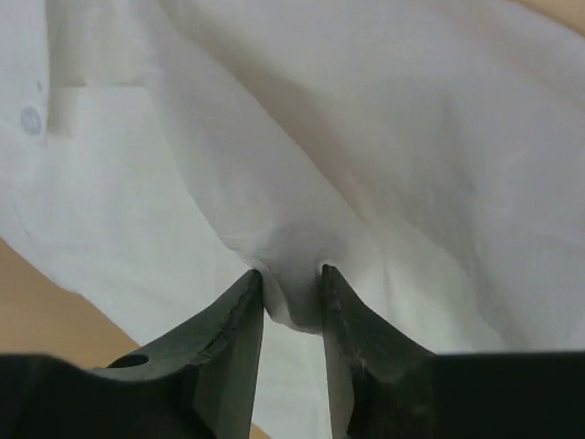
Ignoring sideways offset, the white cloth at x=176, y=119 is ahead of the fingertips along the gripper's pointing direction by 2.0 in.
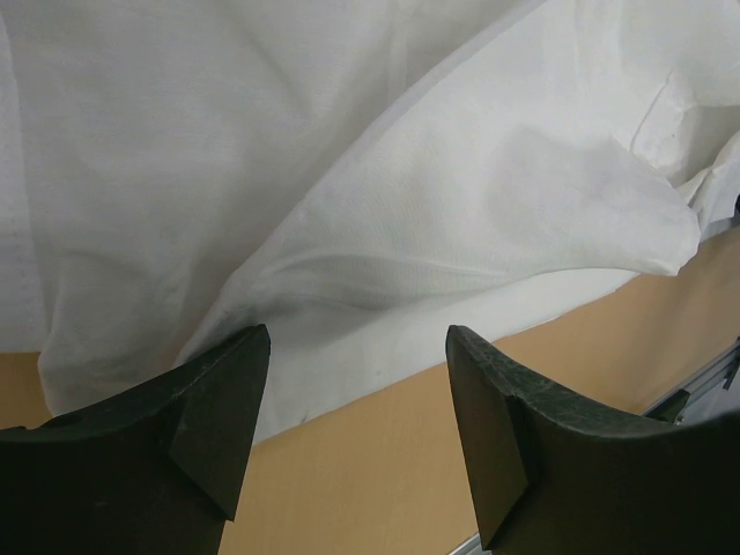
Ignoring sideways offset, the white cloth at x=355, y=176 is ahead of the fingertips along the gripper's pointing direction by 1.4 in.
